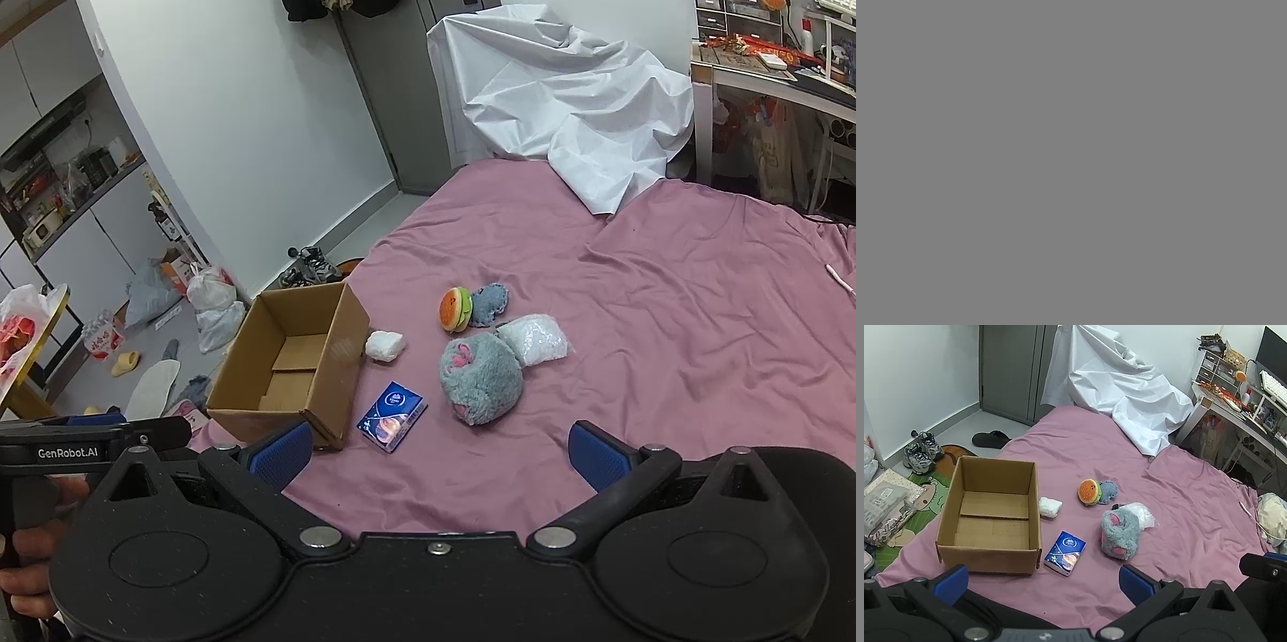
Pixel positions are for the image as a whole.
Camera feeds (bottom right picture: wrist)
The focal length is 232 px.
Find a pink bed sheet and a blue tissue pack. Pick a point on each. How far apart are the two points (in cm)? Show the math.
Pink bed sheet: at (1187, 505), depth ≈ 51.7 cm
Blue tissue pack: at (1064, 552), depth ≈ 39.7 cm
Difference in the image plane ≈ 34.4 cm
Depth difference = 51.7 - 39.7 = 12.0 cm
Straight-line distance = √(difference in the image plane² + depth difference²) = √(34.4² + 12.0²) = 36.4 cm
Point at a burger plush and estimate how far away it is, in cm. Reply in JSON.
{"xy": [1089, 490], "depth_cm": 48.3}
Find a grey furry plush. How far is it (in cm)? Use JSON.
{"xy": [1120, 535], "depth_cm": 38.3}
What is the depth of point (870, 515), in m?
0.826
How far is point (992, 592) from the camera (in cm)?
35.3
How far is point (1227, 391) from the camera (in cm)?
69.4
